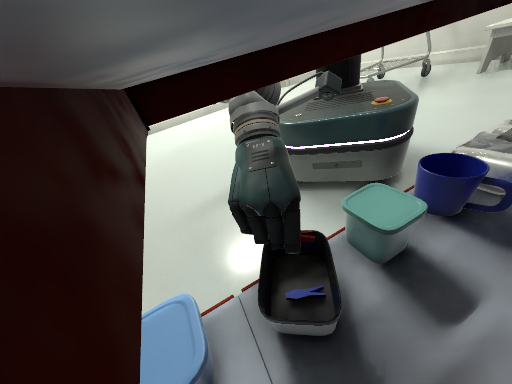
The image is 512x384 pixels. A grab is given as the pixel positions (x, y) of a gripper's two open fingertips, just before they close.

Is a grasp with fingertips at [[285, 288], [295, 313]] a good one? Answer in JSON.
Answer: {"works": false, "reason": "blocked"}

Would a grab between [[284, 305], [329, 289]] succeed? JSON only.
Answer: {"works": false, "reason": "blocked"}

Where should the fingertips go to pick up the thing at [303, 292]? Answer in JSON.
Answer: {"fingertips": [[303, 284], [310, 308]]}

